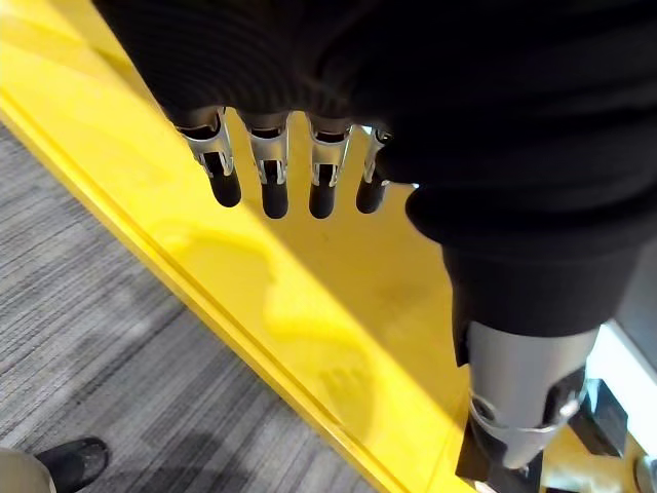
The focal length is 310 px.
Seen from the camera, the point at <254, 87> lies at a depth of 0.07 m.
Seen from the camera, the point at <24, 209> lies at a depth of 0.49 m.
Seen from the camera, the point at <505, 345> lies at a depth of 0.08 m.
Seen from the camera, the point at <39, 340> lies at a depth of 0.46 m.
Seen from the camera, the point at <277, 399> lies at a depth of 0.59 m.
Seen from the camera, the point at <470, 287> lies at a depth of 0.07 m.
